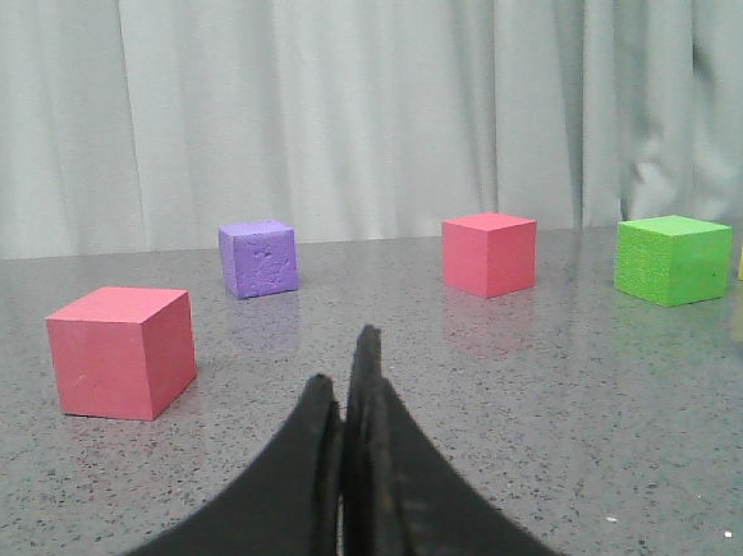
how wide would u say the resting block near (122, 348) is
3.2in
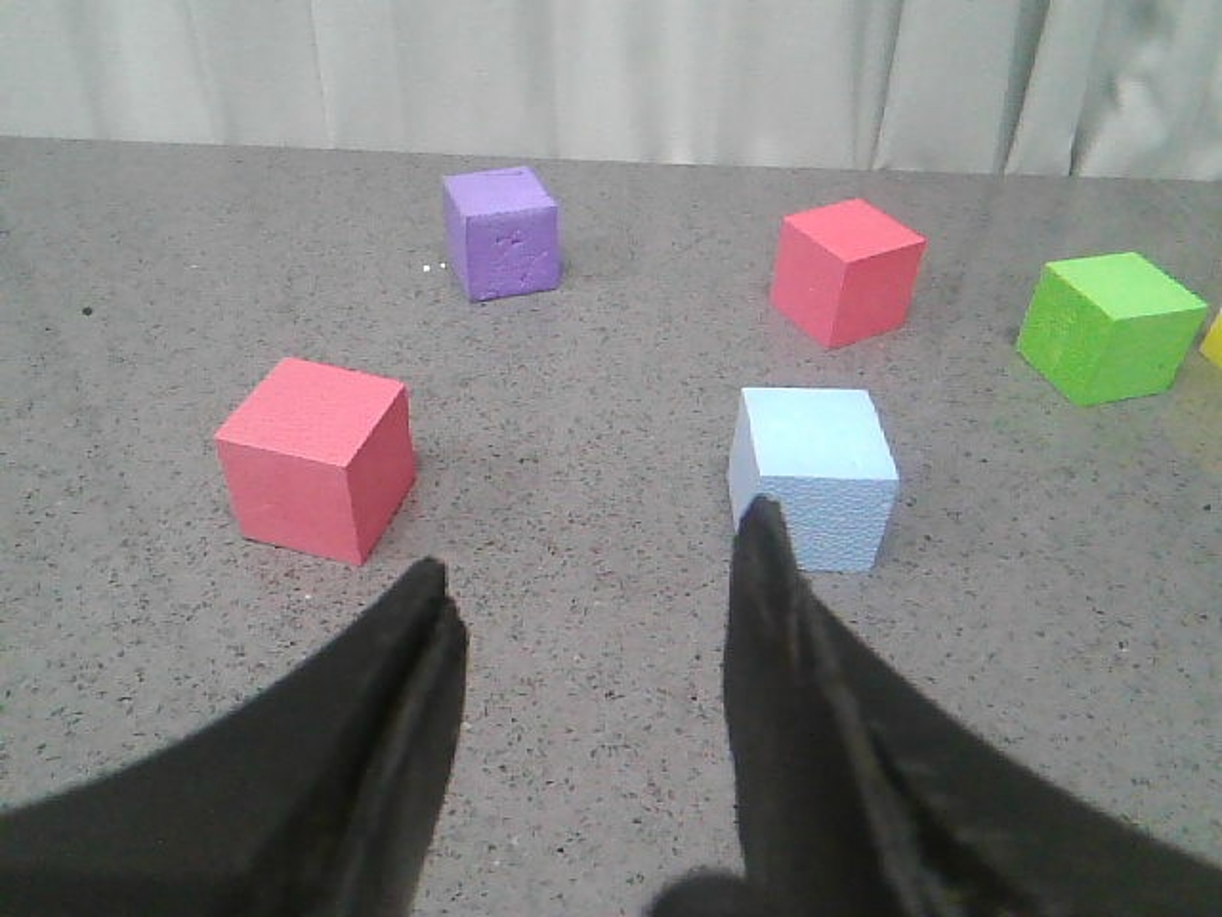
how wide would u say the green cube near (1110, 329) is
3.4in
